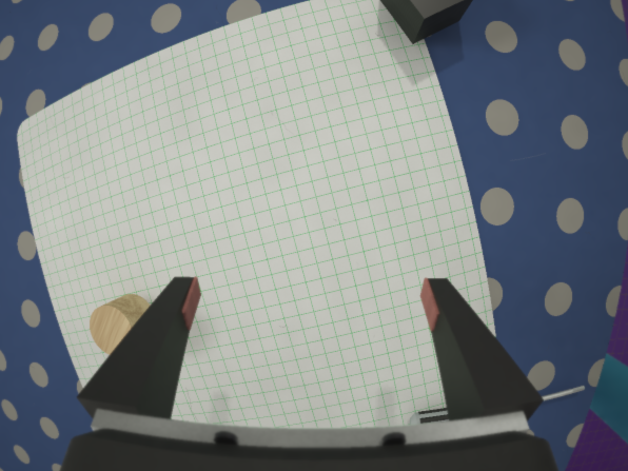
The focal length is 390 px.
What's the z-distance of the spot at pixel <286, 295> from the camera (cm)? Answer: 21.0 centimeters
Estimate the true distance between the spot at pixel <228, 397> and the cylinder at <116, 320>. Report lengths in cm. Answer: 8.2 centimeters
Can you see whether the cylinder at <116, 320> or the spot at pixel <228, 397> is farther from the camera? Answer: the spot at pixel <228, 397>
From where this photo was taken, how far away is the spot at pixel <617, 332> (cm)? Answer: 84.4 centimeters
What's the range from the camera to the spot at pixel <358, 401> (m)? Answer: 0.213 meters
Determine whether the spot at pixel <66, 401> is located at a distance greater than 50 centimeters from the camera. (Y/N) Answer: N
